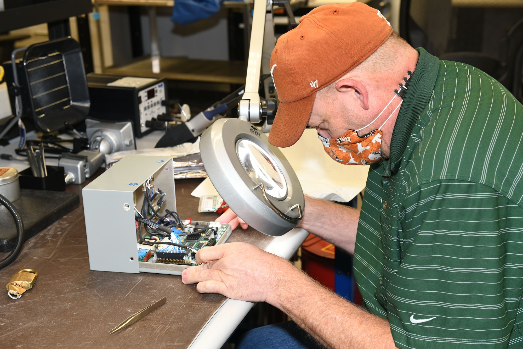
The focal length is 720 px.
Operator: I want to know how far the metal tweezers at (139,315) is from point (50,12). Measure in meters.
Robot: About 0.91m.
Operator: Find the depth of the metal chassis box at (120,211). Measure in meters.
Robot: About 1.20m.
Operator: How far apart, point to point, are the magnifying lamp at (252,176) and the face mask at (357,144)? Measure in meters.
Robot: About 0.19m.
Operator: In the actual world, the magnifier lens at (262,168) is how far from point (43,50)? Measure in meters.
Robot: About 0.74m.
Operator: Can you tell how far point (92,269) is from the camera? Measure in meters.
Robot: About 1.25m.
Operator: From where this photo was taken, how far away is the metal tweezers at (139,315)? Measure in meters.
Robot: About 1.13m.
